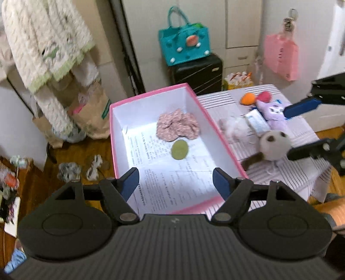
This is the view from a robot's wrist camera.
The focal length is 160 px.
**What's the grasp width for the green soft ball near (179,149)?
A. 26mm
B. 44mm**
B.

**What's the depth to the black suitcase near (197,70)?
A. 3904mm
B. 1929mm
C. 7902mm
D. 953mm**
D.

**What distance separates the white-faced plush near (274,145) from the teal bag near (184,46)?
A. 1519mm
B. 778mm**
B.

